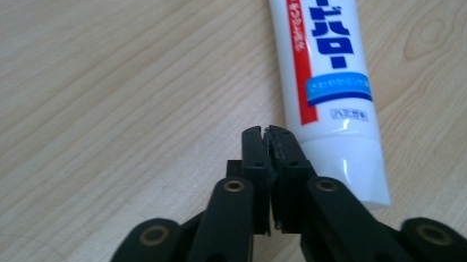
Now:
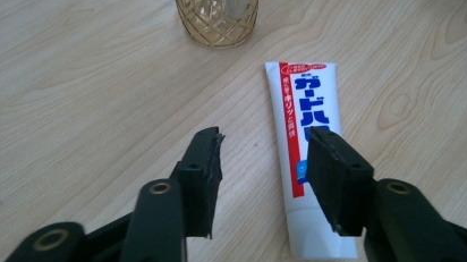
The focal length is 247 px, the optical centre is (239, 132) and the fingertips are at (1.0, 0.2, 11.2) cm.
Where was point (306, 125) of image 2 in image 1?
[318, 35]
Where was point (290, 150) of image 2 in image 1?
[298, 66]
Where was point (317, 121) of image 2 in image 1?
[334, 33]
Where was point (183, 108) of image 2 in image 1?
[155, 26]
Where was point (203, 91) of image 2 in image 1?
[183, 7]
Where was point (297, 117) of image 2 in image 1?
[307, 26]
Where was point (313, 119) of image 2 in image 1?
[328, 30]
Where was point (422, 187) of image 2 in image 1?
[459, 129]
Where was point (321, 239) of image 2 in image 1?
[342, 174]
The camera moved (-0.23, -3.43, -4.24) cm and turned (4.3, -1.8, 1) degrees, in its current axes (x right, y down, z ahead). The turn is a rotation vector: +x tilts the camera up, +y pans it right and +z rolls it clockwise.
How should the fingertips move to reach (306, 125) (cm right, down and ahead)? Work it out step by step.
In image 1: (318, 35)
Lens distortion: small
With the camera's turn undone = (318, 35) rotated by (-4.3, 1.8, -1) degrees = (323, 54)
Shift in y = 54 - 125 = -71 px
Pixels from centre = 54 - 132 = -78 px
Depth = (focal length * move down - pixels from centre * move ahead) / shift = (247 * (-3.43) - (-78) * (-4.24)) / (-71) = (-847.21 - 330.72) / (-71) = -1177.93 / (-71) = 16.6 cm
Right of the camera = (x - centre x) * depth / focal length = (306 - 239) * 16.6 / 247 = 4.5 cm
Down from the camera = (y - centre y) * depth / focal length = (125 - 132) * 16.6 / 247 = -0.5 cm
Offset = (right, down, depth) - fingertips = (4.5, -0.5, 16.6) - (1.0, 0.2, 11.2) = (3.5, -0.7, 5.4) cm
Between the fingers? no
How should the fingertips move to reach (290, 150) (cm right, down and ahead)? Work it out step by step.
In image 1: (298, 66)
Lens distortion: small
With the camera's turn undone = (298, 66) rotated by (-4.3, 1.8, -1) degrees = (304, 84)
Shift in y = 84 - 150 = -66 px
Pixels from centre = 84 - 132 = -48 px
Depth = (focal length * move down - pixels from centre * move ahead) / shift = (247 * (-3.43) - (-48) * (-4.24)) / (-66) = (-847.21 - 203.52) / (-66) = -1050.73 / (-66) = 15.9 cm
Right of the camera = (x - centre x) * depth / focal length = (290 - 239) * 15.9 / 247 = 3.3 cm
Down from the camera = (y - centre y) * depth / focal length = (150 - 132) * 15.9 / 247 = 1.2 cm
Offset = (right, down, depth) - fingertips = (3.3, 1.2, 15.9) - (1.0, 0.2, 11.2) = (2.3, 1.0, 4.7) cm
Between the fingers? no
